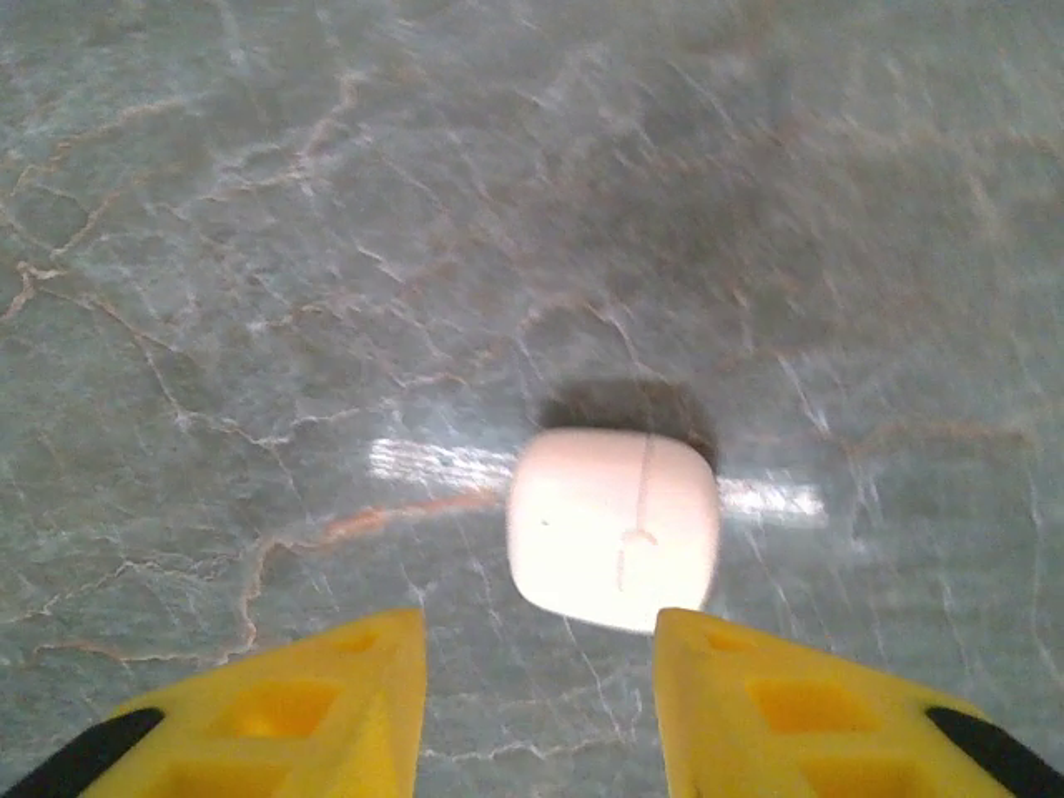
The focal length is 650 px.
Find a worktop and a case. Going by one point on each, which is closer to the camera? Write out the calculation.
Worktop: at (200, 250), depth ≈ 15.3 cm
Case: at (612, 529), depth ≈ 13.0 cm
Comparison: 13.0 < 15.3
Closer to the camera: case
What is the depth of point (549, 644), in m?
0.17
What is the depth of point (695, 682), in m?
0.07
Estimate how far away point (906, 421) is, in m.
0.13
